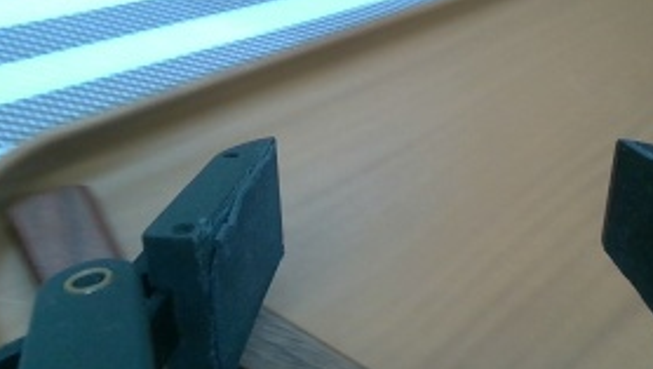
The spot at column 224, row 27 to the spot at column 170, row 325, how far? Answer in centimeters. 11.8 cm.
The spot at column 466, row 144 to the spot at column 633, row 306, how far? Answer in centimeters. 7.8 cm.
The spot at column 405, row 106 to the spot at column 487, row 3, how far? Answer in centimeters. 7.4 cm.
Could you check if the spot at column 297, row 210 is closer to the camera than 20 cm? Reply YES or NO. YES.
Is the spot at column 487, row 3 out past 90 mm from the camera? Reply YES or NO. YES.
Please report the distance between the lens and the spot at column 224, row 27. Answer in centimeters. 16.6 cm.
